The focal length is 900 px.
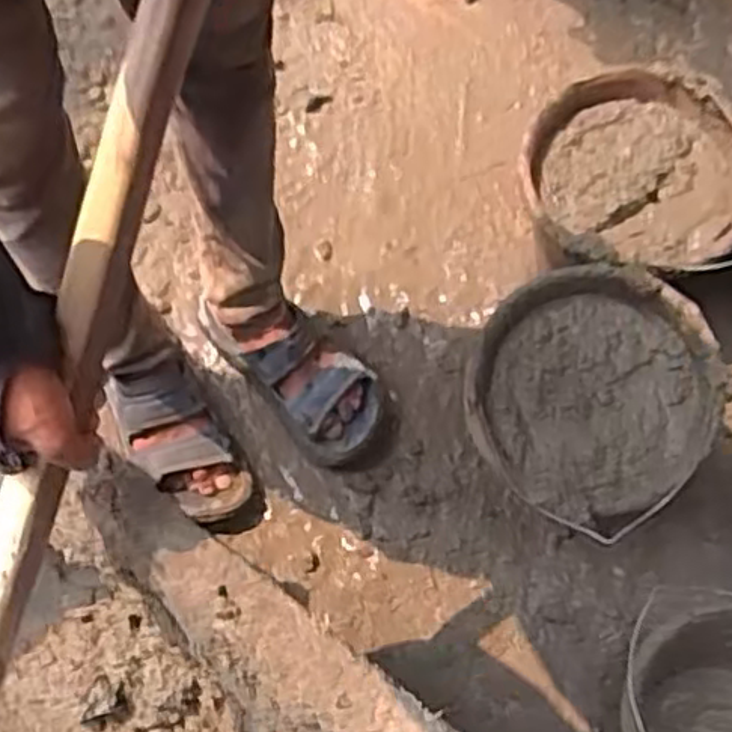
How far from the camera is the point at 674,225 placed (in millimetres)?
1031

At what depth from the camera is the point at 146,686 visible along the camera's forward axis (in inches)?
32.94

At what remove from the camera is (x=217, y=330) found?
109.2 centimetres

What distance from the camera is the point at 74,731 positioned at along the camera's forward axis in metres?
0.81

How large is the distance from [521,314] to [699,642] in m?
0.39

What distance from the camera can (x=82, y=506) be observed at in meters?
0.66

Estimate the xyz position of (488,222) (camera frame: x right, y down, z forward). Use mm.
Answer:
(148, -164, 1193)

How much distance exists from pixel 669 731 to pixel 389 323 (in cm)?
56.7

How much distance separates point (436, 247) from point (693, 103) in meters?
0.31

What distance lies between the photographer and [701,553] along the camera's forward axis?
1.03 m

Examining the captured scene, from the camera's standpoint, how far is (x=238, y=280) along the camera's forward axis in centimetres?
97.7

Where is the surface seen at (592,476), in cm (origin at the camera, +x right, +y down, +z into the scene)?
(21.9, 11.3, 88.8)

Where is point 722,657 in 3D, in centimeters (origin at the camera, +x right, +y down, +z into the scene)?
(37.6, 31.0, 93.3)

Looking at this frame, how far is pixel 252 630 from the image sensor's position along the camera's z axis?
62.1 centimetres

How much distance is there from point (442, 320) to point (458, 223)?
0.13m

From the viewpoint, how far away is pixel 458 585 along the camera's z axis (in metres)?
1.00

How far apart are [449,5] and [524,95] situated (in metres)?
0.17
